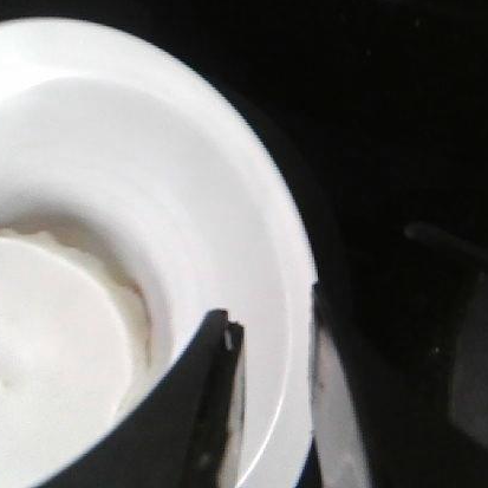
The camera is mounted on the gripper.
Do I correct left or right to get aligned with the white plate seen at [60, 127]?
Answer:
left
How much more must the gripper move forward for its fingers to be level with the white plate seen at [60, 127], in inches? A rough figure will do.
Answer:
4 in
